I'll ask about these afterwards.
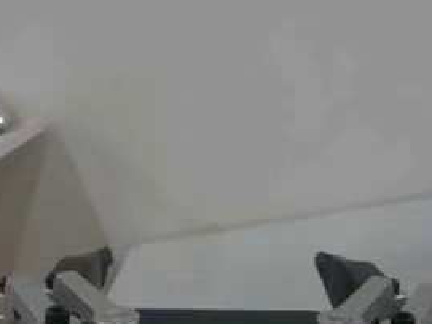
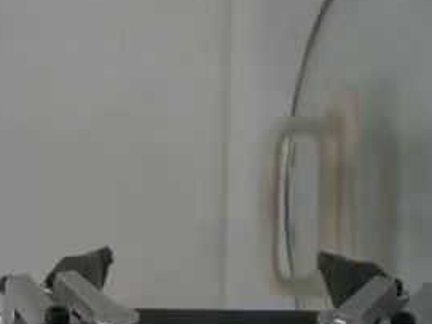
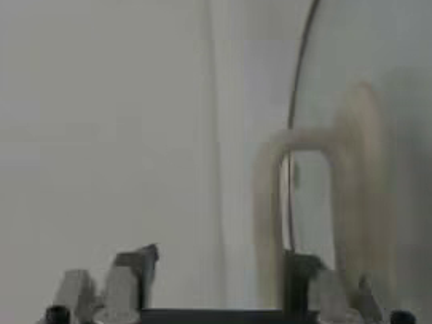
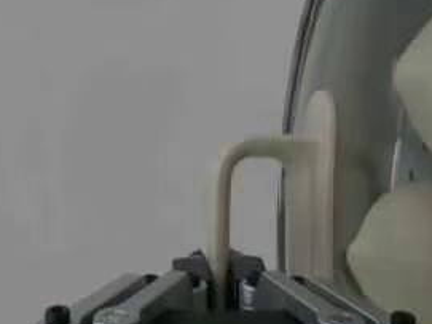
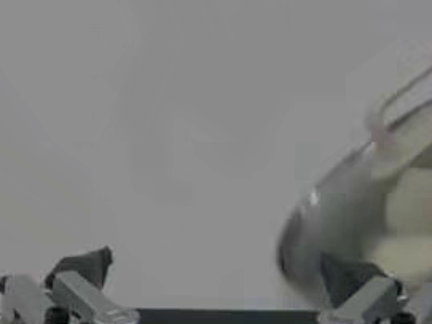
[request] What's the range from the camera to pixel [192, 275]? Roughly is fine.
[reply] 67 centimeters.
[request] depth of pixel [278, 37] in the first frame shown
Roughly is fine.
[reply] 65 centimeters.
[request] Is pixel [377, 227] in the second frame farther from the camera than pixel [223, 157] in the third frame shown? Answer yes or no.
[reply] No.
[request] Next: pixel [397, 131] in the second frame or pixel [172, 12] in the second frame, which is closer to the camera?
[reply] Pixel [397, 131] in the second frame.
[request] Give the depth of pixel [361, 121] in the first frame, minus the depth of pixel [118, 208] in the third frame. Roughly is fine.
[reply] 13 centimeters.
